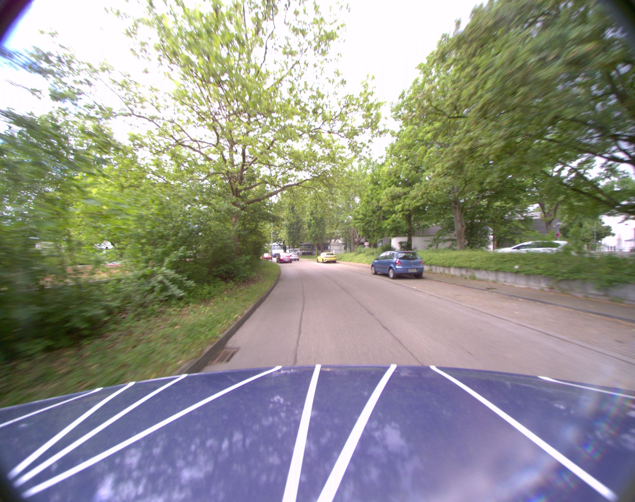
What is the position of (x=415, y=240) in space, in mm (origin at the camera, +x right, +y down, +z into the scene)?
(11459, -1535, 26512)

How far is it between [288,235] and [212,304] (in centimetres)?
4382

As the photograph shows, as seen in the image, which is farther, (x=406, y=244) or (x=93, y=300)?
(x=406, y=244)

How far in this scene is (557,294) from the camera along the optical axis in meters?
6.74

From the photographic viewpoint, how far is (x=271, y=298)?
8417mm

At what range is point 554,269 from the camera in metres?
7.15

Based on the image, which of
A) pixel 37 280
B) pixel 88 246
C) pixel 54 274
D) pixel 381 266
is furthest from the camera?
pixel 381 266

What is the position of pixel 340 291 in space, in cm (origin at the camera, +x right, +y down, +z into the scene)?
(94, 164, 980)

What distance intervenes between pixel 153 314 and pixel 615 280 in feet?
37.3

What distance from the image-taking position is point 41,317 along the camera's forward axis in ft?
11.1

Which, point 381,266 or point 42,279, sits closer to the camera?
point 42,279

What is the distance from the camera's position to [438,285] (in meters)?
10.1

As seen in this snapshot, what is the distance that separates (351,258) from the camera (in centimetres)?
3042

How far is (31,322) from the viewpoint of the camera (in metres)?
3.10

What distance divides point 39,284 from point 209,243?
5247 mm

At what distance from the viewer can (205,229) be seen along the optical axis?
7476 millimetres

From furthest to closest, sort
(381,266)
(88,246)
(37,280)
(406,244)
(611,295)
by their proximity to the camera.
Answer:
1. (406,244)
2. (381,266)
3. (611,295)
4. (88,246)
5. (37,280)

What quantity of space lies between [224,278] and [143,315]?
16.6 ft

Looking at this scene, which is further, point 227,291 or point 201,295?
point 227,291

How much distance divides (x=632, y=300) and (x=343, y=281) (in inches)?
380

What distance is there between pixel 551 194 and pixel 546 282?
9.01 ft

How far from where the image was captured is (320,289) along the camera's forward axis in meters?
10.5

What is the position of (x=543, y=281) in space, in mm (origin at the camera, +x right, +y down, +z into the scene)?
(7205, 899, 7134)
